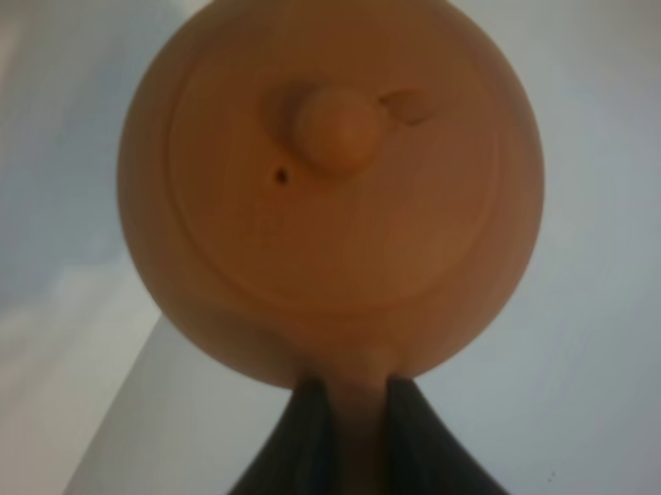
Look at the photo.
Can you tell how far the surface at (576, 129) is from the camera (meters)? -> 0.355 meters
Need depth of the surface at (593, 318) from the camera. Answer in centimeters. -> 38.0 centimeters
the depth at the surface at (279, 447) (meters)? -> 0.091 meters
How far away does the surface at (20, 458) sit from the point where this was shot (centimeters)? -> 30.0 centimeters
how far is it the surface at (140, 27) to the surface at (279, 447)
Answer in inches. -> 7.8 inches
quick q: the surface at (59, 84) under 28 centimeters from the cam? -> yes
